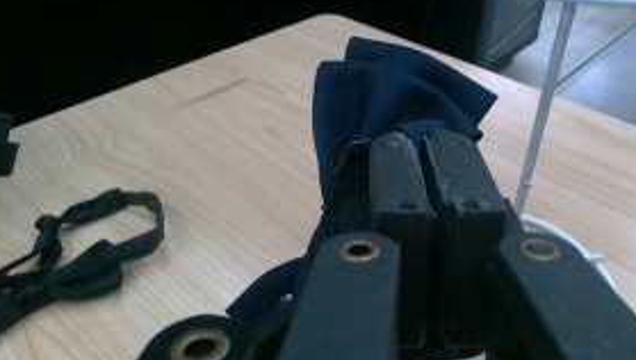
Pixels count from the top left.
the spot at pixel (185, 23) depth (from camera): 117.7 centimeters
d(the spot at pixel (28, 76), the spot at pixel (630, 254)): 104.5 centimeters
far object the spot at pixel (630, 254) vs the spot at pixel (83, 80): The spot at pixel (83, 80)
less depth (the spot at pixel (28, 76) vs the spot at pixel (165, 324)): The spot at pixel (165, 324)
